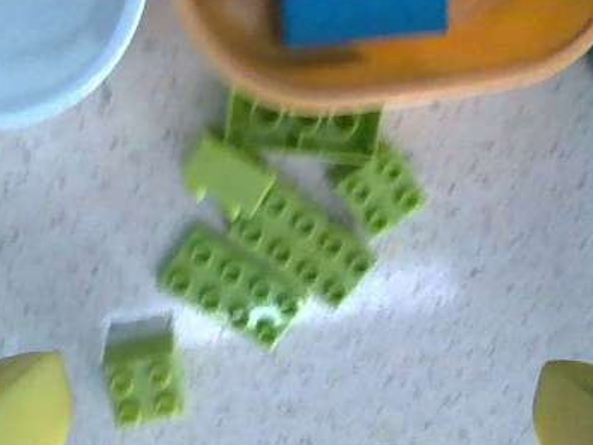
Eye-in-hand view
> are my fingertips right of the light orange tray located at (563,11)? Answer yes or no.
No
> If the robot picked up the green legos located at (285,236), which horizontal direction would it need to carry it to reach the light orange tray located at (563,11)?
right
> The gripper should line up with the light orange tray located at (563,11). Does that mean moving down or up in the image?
up
